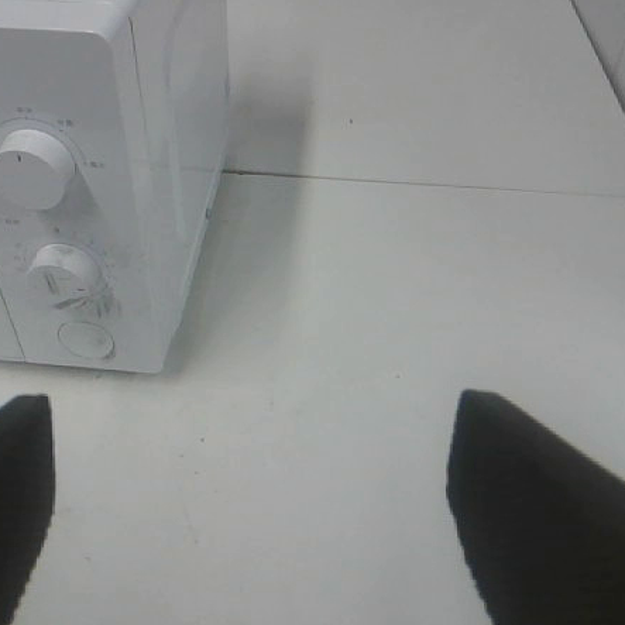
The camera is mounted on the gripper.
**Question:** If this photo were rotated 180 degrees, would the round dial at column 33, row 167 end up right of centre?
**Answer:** yes

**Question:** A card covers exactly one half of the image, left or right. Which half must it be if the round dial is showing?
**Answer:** right

